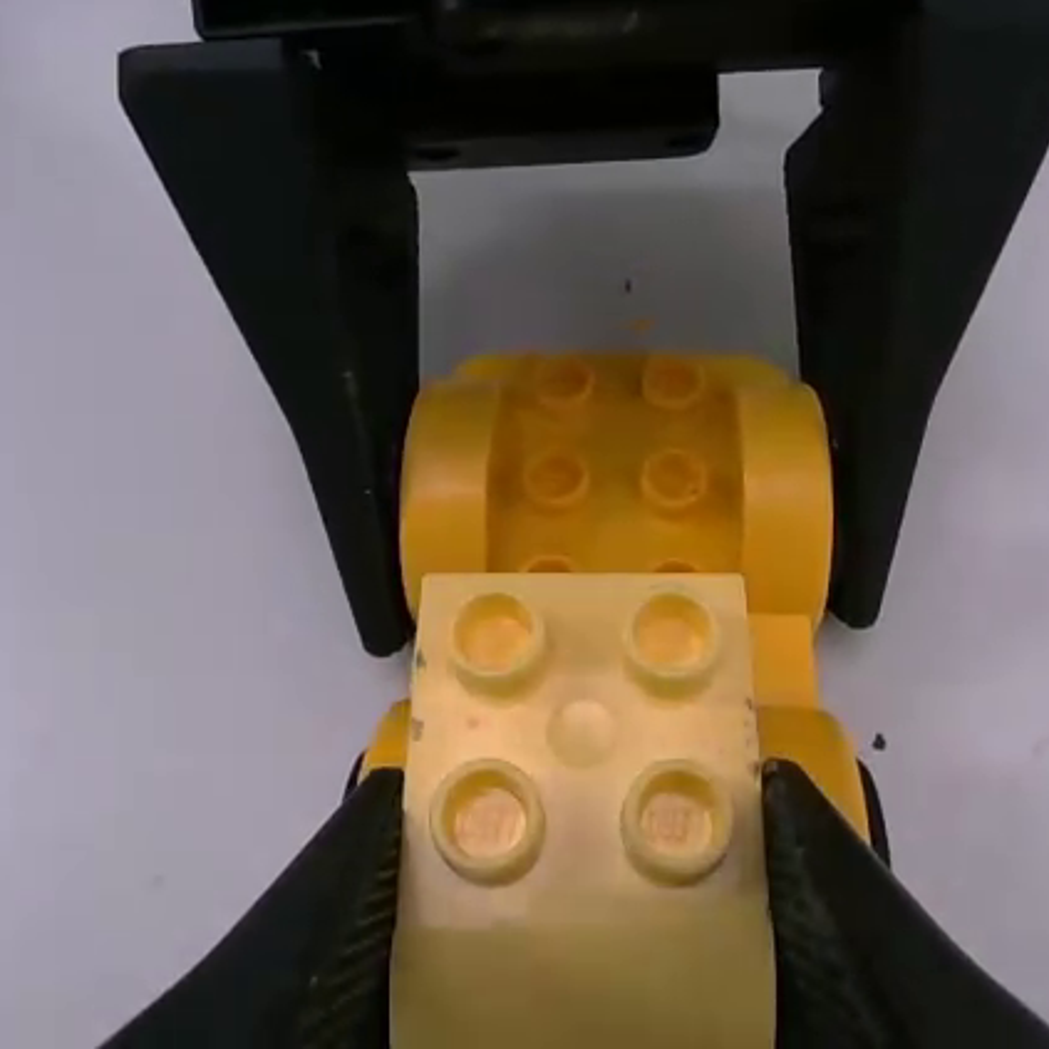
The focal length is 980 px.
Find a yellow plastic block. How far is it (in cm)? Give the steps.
Pixel: (584, 894)
Edges: (405, 812), (760, 812)
Apparent size = 760 - 405 = 355 px
Physical size ≈ 3.1 cm
Distance from the camera = focal length * physical size / apparent size = 980 * 3.1 / 355 = 8.6 cm
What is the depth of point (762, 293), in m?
0.176
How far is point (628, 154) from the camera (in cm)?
14.0
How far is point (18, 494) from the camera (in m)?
0.162
